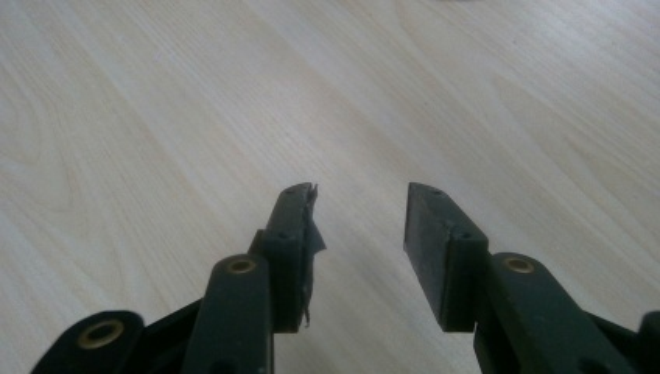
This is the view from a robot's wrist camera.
- Any idea how far the surface at (x=271, y=56) is from the surface at (x=80, y=130)?
- Straight line: 3.7 in.
- Straight-line distance, the surface at (x=564, y=137) to the surface at (x=413, y=261)?
- approx 4.5 in
- I'd like the distance from the camera to the surface at (x=464, y=24).
- Roughly 6.9 in from the viewpoint.
- Is the distance from the camera to the surface at (x=413, y=261) smaller than the distance from the camera to the surface at (x=564, y=137)?
- Yes
- Find which of the surface at (x=477, y=299) and the surface at (x=150, y=116) lies farther from the camera.
- The surface at (x=150, y=116) is further away.
